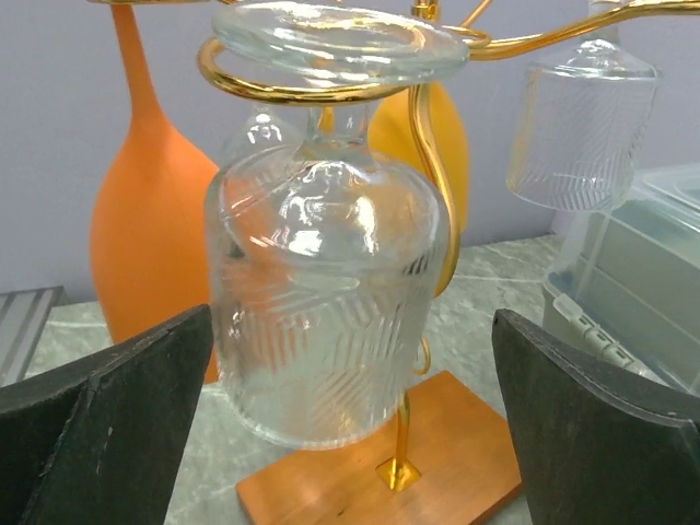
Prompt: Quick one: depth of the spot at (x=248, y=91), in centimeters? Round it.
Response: 10 cm

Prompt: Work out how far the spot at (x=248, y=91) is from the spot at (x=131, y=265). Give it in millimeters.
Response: 123 mm

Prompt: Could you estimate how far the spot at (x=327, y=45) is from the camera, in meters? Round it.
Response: 0.10 m

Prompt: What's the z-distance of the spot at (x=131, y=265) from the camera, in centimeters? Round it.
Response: 20 cm

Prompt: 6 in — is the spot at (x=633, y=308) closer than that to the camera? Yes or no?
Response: no

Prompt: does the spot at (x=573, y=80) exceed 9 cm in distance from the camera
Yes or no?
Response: yes

